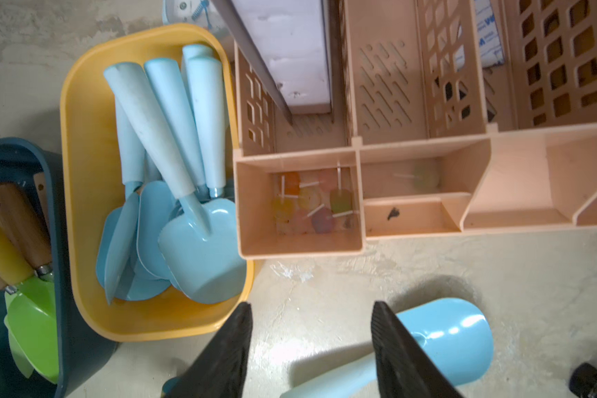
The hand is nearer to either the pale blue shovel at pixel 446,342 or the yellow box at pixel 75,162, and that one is the pale blue shovel.
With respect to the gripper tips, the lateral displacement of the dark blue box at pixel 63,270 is two hundred twenty-two millimetres left.
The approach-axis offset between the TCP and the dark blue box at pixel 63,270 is ninety-one millimetres.
